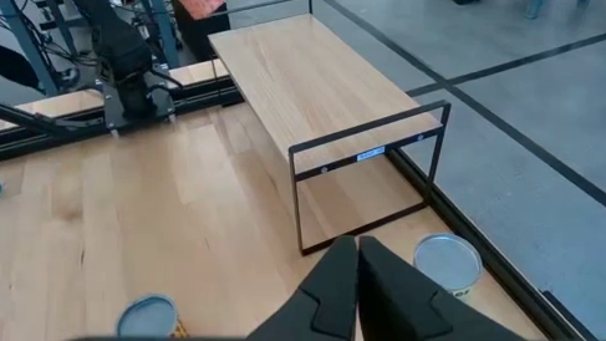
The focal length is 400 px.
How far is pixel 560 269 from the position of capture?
144.5cm

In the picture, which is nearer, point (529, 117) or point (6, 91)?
point (529, 117)

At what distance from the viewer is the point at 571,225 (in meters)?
1.593

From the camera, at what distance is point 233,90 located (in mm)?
819

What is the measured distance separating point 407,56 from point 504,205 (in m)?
1.423

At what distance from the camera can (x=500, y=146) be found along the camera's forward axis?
1.988 metres

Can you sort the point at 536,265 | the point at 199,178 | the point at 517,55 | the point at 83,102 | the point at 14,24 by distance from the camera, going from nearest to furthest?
the point at 199,178, the point at 83,102, the point at 536,265, the point at 14,24, the point at 517,55

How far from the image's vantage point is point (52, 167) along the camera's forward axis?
0.701 m

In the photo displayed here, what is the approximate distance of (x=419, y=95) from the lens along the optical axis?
238.2 cm

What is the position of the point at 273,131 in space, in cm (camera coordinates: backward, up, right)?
(-49.7, 4.8, -3.6)

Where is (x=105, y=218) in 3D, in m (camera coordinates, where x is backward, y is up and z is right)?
(-0.606, -0.072, -0.297)

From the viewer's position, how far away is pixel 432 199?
1.908 feet

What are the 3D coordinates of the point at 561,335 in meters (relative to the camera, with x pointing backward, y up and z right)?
(-0.418, -0.180, 0.283)

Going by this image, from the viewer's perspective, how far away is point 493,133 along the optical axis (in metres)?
2.069

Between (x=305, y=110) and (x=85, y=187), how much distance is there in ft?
1.303

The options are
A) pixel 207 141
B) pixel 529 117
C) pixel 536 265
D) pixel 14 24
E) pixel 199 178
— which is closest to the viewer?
pixel 199 178

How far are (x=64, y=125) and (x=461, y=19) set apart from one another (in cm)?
316.9

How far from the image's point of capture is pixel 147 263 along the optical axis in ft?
1.775

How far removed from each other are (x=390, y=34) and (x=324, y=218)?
2765mm

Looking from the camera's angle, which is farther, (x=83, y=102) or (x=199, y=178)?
(x=83, y=102)

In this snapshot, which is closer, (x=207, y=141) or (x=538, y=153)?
(x=207, y=141)

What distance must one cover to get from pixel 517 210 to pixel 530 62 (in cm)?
141.9

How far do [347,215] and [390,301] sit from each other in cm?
51.3
